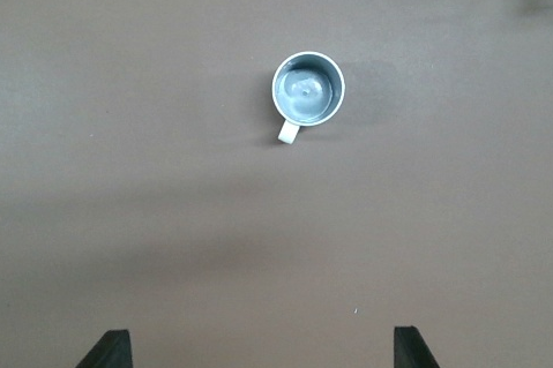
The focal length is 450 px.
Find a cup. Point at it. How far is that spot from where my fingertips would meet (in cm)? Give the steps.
Where the fingertips would meet: at (264, 335), depth ~ 16.4 cm
Cup: at (307, 81), depth ~ 58.6 cm
Forward = object depth - fingertip depth = 58.6 - 16.4 = 42.2 cm
Right of the fingertips ~ 2.9 cm
Down from the fingertips ~ -17.9 cm
Distance = sqrt(forward**2 + right**2 + down**2) = sqrt(42.2**2 + 2.9**2 + (-17.9)**2) = 45.9 cm
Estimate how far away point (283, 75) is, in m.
0.571
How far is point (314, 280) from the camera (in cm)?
63.0
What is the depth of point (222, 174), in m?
0.610
